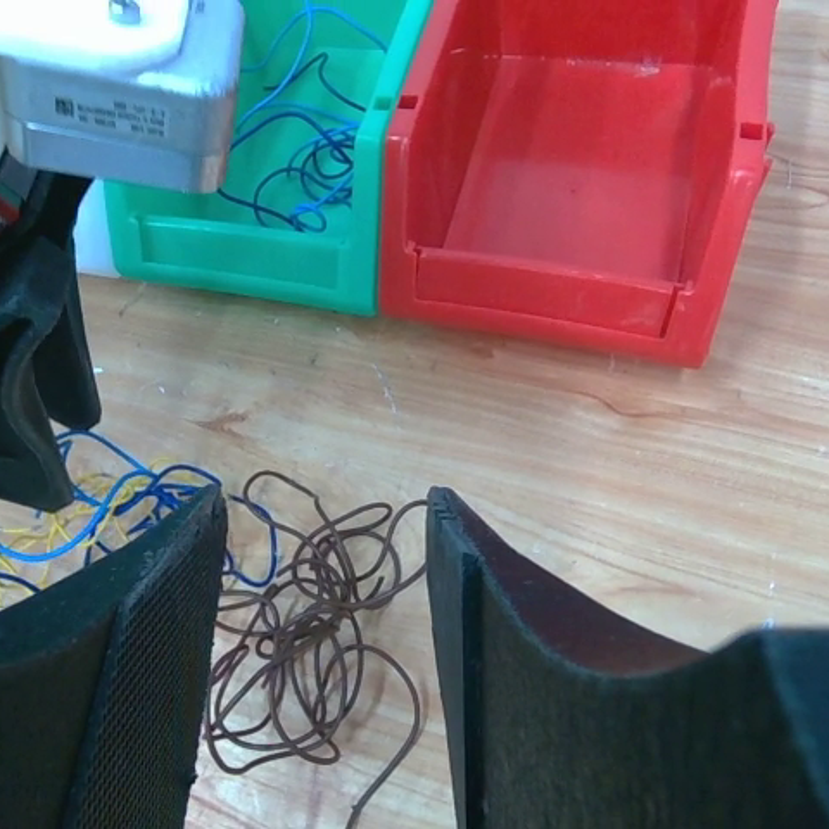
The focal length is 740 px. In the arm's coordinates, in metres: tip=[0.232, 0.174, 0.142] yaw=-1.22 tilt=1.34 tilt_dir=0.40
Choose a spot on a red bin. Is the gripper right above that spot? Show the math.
Red bin: at (581, 130)
Where the gripper would land: (418, 630)
Error right in the picture ≈ 0.085 m
Error up in the picture ≈ 0.220 m
Picture right, in the arm's axes = (cos(yaw), sin(yaw)) = (cos(-1.22), sin(-1.22)) = (0.344, -0.939)
Picture up, in the arm's axes = (-sin(yaw), cos(yaw)) = (0.939, 0.344)
Move = error right × picture right + error up × picture up = 0.085 × (0.344, -0.939) + 0.220 × (0.939, 0.344) = (0.236, -0.004) m
New position = tip + move = (0.232, 0.174) + (0.236, -0.004) = (0.468, 0.170) m
Length of the move = √(0.236² + (-0.004)²) = 0.236 m
Lined up (within 0.02 m)? 0.236 ≥ 0.02, so no
